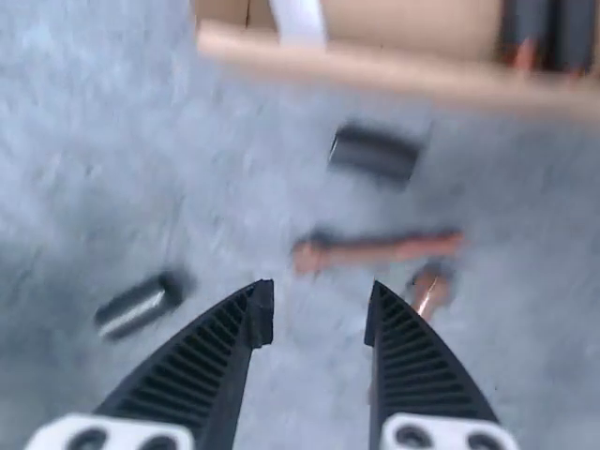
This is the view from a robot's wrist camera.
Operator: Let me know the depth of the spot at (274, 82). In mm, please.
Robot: About 179 mm from the camera.
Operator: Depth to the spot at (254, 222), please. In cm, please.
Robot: It's about 19.0 cm away.
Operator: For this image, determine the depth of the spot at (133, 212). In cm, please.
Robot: Looks like 19.0 cm.
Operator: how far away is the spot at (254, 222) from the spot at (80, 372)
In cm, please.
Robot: Straight line: 11.5 cm.
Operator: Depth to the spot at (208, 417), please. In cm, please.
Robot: It's 7.9 cm away.
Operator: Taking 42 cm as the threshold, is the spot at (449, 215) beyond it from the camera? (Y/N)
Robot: N.
